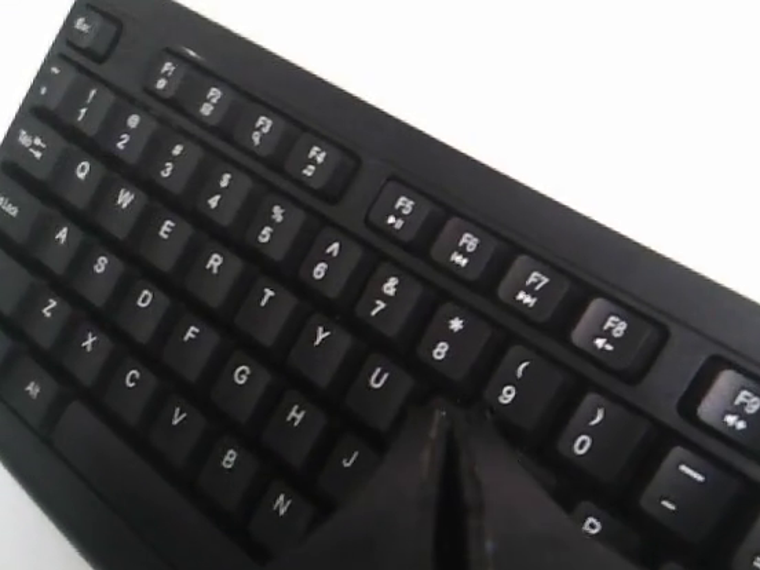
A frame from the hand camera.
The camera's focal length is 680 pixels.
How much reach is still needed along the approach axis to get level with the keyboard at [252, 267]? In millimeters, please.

70

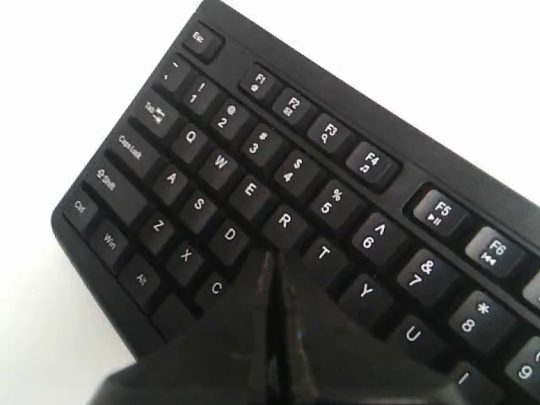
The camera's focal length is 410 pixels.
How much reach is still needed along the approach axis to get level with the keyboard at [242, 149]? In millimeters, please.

64

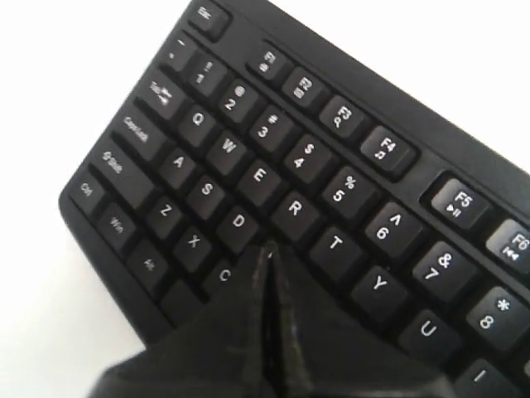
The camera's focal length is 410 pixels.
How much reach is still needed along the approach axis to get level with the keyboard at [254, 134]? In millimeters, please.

56

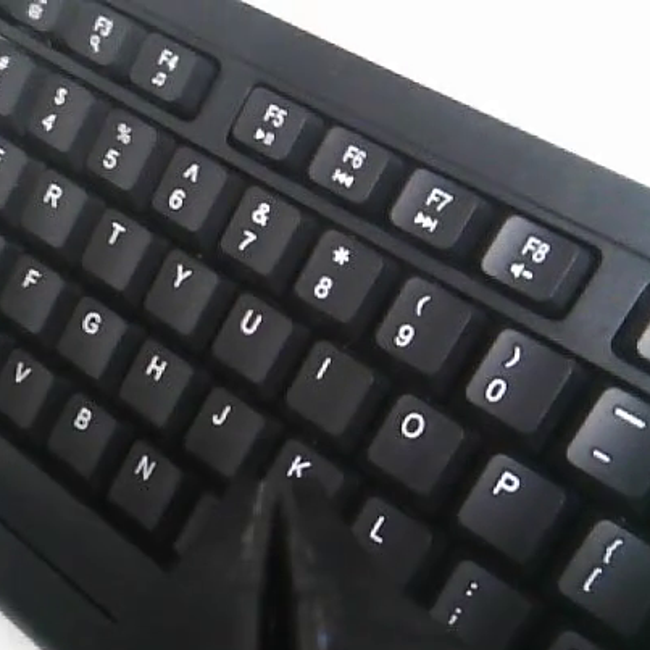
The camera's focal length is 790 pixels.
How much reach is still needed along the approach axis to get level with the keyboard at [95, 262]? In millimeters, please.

71

